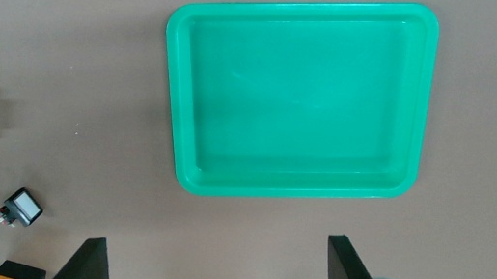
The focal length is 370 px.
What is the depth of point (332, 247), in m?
0.14
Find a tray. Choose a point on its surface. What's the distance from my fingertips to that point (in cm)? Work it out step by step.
Where the fingertips would meet: at (218, 242), depth: about 16.4 cm
Tray: at (299, 99), depth: about 50.2 cm
Forward = object depth - fingertip depth = 50.2 - 16.4 = 33.8 cm
Right of the fingertips: about 8.7 cm
Down from the fingertips: about -6.9 cm
Straight-line distance = sqrt(forward^2 + right^2 + down^2) = sqrt(33.8^2 + 8.7^2 + (-6.9)^2) = 35.6 cm
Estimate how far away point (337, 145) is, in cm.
52.1
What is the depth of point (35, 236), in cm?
59.4
